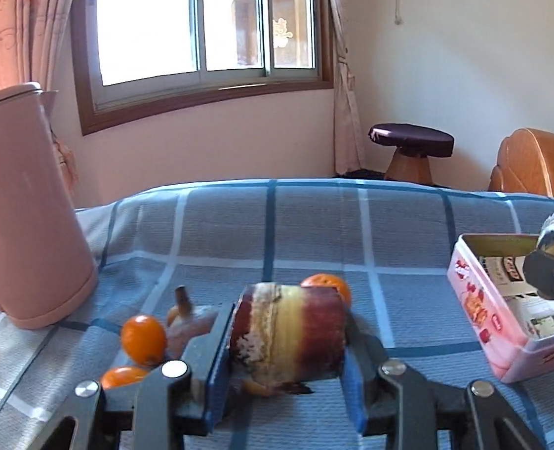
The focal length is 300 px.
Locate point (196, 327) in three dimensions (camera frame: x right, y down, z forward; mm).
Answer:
(-52, 65, 181)

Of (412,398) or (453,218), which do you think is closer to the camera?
(412,398)

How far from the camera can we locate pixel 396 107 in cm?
221.9

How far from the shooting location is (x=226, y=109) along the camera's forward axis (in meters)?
1.381

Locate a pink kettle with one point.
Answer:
[7,214]

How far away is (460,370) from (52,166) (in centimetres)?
40.4

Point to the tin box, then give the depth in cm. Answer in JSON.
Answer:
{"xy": [491, 332], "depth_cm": 18.3}

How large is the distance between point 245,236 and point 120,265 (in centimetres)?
15.0

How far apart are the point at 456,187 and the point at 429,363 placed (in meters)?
2.483

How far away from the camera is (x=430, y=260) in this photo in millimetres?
298

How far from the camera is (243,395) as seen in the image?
18.2cm

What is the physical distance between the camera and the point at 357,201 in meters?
0.331

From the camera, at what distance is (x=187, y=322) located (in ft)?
0.607

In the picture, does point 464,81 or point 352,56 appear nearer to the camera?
point 464,81

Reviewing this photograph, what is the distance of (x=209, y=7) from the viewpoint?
1200mm

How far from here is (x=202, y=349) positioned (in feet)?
0.277

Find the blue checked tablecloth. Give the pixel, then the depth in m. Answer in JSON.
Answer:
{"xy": [293, 233], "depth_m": 0.321}

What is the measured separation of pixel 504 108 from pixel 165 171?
7.711 feet

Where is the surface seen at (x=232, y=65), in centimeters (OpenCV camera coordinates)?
(-24.1, -85.9, 146.2)
